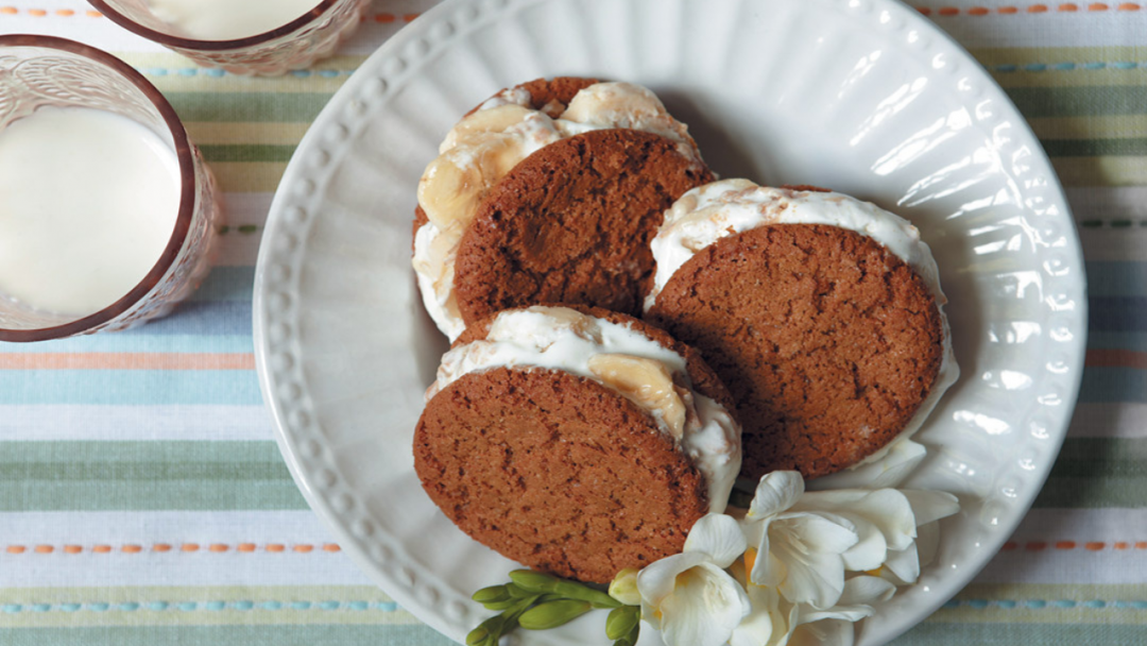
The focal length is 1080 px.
The real-world width of the white flower at (797,544) is close to 3.7 cm.
The maximum extent of the banana slice at (644,386) is roughly 2.6 cm.
The true length of the white ice cream filling at (576,355), not its pixel size, is 6.7 cm.
The true width of the round brown cookie at (561,465) is 7.7 cm.
The white flower at (797,544) has a depth from the camera of 27.3 cm.
